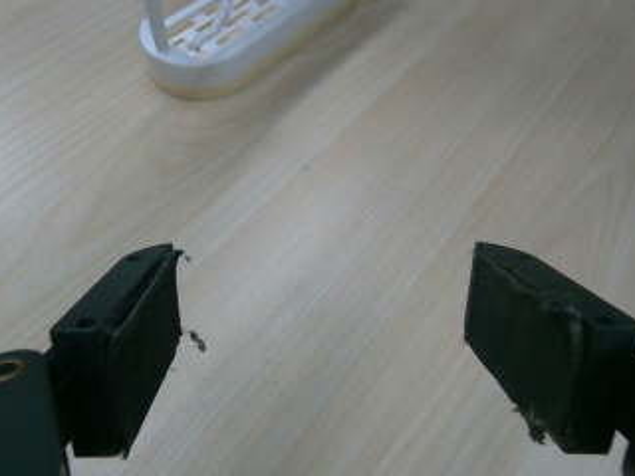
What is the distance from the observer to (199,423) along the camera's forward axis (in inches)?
6.34

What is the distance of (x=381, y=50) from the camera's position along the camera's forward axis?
0.28 metres

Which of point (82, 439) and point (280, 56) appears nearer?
point (82, 439)

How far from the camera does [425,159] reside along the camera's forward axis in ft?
0.78

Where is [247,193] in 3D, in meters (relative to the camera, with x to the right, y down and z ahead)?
(-0.036, -0.023, 0.217)

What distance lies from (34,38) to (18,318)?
195 mm

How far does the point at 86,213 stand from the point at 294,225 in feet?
0.34

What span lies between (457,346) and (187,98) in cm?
19.4

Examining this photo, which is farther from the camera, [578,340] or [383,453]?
[383,453]

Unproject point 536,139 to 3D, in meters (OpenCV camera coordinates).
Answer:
(0.123, -0.056, 0.250)

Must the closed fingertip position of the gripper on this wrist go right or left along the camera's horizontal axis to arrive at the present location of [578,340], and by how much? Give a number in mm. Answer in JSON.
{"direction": "right", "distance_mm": 35}

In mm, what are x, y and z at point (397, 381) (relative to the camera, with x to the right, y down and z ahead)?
(32, 58, 176)

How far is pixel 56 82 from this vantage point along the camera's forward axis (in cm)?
24.7

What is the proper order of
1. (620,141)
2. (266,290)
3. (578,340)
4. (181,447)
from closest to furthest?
1. (578,340)
2. (181,447)
3. (266,290)
4. (620,141)

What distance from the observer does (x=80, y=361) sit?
64mm

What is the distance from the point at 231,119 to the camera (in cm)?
24.2

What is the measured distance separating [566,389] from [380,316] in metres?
0.12

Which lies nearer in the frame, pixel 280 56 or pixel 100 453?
pixel 100 453

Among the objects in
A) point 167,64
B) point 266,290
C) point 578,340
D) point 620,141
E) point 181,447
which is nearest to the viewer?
point 578,340

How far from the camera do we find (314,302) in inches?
7.48

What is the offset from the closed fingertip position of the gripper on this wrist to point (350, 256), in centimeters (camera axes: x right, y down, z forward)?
(1.3, 0.1, 8.9)

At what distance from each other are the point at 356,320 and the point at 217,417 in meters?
0.07

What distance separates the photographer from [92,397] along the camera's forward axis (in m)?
0.07

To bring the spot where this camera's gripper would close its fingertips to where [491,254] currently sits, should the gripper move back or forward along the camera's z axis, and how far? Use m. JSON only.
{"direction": "back", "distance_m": 0.034}

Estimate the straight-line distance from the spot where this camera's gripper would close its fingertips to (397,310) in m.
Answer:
0.09

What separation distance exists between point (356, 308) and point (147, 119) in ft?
0.51

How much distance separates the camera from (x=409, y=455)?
0.16m
